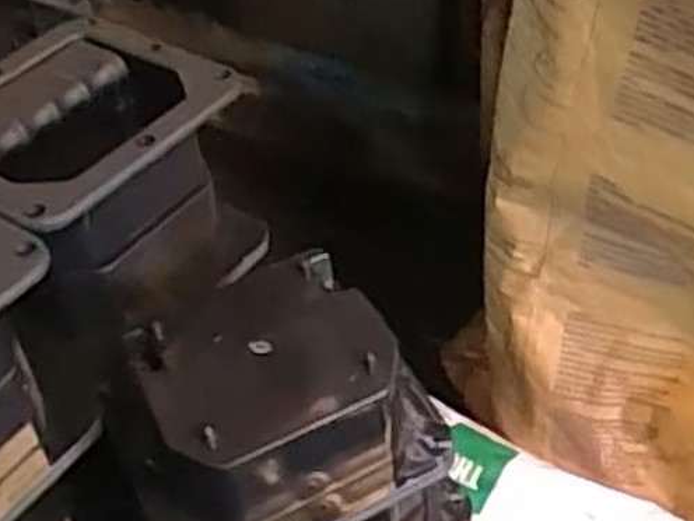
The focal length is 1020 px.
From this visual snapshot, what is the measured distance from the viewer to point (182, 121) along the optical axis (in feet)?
1.748

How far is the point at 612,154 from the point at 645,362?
0.199m

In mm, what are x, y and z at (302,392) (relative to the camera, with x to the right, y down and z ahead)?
(-22, 65, 525)

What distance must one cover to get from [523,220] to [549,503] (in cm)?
23.5

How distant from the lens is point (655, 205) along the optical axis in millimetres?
765

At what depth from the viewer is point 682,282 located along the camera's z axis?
80.8cm

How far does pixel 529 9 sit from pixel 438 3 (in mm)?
587

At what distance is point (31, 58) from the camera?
59.1 centimetres

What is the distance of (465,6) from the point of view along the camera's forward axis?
1346 mm

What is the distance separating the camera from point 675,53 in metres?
0.689

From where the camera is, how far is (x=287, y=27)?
60.43 inches

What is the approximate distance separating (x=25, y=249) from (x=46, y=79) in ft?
0.482

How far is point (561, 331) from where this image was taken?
87.4 centimetres

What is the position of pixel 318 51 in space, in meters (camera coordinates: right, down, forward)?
(-0.043, -0.318, 1.528)

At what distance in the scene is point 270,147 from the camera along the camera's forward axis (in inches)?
53.47

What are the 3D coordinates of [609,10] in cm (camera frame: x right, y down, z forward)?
(18.7, -17.7, 70.4)
